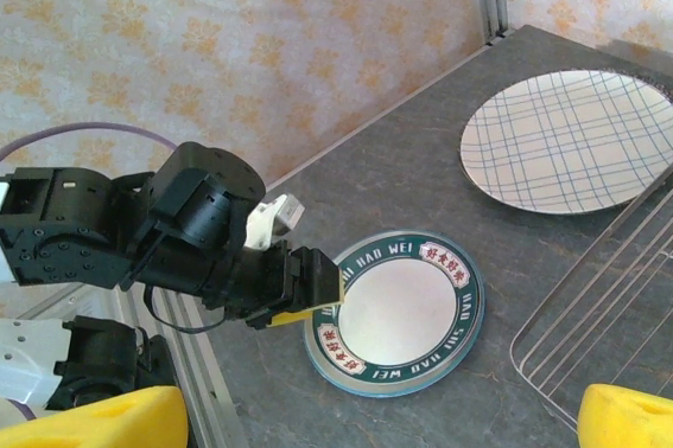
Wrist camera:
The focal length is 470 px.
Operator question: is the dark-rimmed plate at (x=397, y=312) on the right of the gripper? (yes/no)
yes
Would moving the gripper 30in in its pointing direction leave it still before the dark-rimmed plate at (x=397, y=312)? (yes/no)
no
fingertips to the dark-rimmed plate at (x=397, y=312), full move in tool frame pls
0.7in to the right / 9.0in down / 13.8in forward
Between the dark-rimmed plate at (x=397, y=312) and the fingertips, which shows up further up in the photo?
the dark-rimmed plate at (x=397, y=312)
